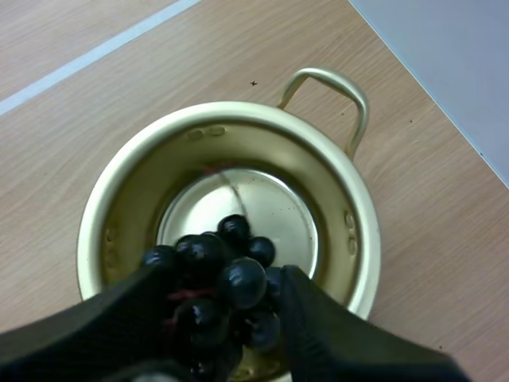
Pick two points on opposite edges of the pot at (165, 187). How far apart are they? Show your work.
Actual size ≈ 15.3 cm
Opposite edges: (99, 176), (369, 195)
Size in the image = √((369 − 99)² + (195 − 176)²) = 271 px
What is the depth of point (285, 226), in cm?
23.5
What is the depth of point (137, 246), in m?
0.211
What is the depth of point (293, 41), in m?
0.272
